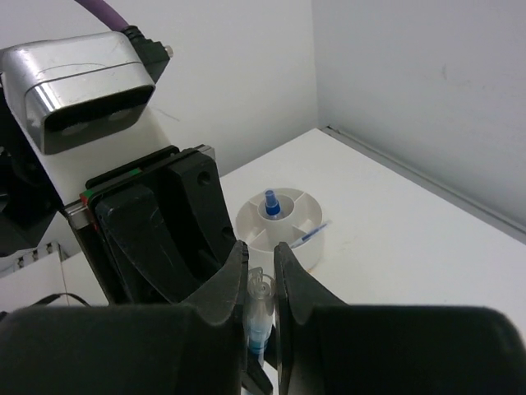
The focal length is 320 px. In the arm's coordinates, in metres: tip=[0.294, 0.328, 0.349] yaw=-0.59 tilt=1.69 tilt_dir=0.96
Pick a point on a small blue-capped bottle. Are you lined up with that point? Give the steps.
Small blue-capped bottle: at (273, 209)
Going straight down, the gripper lands: below the picture
Offset right in the picture ≈ -0.021 m
Offset up in the picture ≈ 0.271 m
Picture right, in the arm's axes = (cos(yaw), sin(yaw)) = (cos(-0.59), sin(-0.59)) = (0.831, -0.556)
Picture up, in the arm's axes = (-sin(yaw), cos(yaw)) = (0.556, 0.831)
Move = offset right × picture right + offset up × picture up = -0.021 × (0.831, -0.556) + 0.271 × (0.556, 0.831) = (0.133, 0.237) m
Target = tip + move = (0.294, 0.328) + (0.133, 0.237) = (0.427, 0.565) m
Length of the move = √(0.133² + 0.237²) = 0.272 m
Lined up (within 0.02 m)? 0.272 ≥ 0.02, so no
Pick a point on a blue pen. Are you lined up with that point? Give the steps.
Blue pen: at (304, 239)
Going straight down, the gripper lands: below the picture
Offset right in the picture ≈ 0.021 m
Offset up in the picture ≈ 0.237 m
Picture right, in the arm's axes = (cos(yaw), sin(yaw)) = (cos(-0.59), sin(-0.59)) = (0.831, -0.556)
Picture up, in the arm's axes = (-sin(yaw), cos(yaw)) = (0.556, 0.831)
Move = offset right × picture right + offset up × picture up = 0.021 × (0.831, -0.556) + 0.237 × (0.556, 0.831) = (0.149, 0.185) m
Target = tip + move = (0.294, 0.328) + (0.149, 0.185) = (0.443, 0.513) m
Length of the move = √(0.149² + 0.185²) = 0.238 m
Lined up (within 0.02 m)? 0.238 ≥ 0.02, so no
